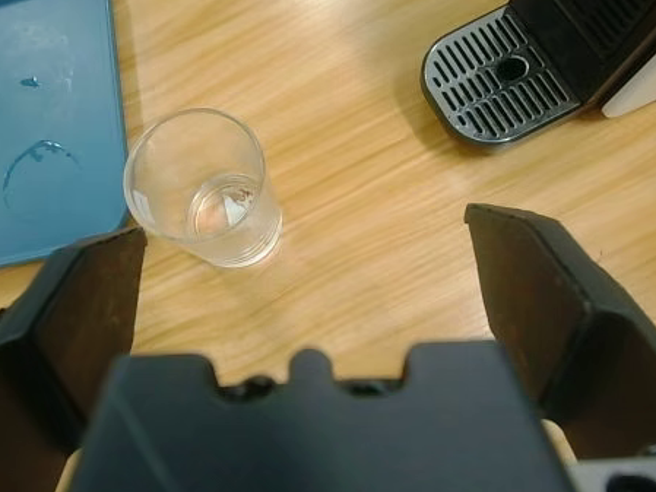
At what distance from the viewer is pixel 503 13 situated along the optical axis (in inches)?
11.42

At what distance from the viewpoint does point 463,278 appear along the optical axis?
0.277 m

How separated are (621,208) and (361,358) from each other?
0.620 feet

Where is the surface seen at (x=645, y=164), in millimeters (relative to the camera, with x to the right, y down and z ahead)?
(203, -52, 289)

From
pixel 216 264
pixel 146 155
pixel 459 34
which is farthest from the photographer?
pixel 459 34

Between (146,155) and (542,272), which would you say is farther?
(146,155)

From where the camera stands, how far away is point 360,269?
281mm

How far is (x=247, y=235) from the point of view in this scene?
0.243 m

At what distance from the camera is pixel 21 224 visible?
0.978 ft

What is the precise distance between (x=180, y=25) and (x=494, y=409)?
1.191ft

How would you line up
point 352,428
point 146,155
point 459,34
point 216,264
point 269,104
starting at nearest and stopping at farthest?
1. point 352,428
2. point 146,155
3. point 216,264
4. point 459,34
5. point 269,104

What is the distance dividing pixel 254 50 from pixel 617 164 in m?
0.259

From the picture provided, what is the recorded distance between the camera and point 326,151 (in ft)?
0.991

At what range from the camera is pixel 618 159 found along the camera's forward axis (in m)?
0.291

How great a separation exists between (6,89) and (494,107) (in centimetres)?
35.6

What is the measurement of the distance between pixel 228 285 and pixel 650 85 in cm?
27.7

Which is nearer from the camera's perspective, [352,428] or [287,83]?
[352,428]

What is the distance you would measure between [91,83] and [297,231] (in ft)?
0.642

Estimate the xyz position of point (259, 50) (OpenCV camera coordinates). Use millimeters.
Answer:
(-51, -145, 324)

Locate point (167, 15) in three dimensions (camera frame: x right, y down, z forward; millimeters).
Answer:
(-124, -178, 335)

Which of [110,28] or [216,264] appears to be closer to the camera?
[216,264]

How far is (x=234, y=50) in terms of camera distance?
1.065ft

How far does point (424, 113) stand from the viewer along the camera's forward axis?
30.5 centimetres
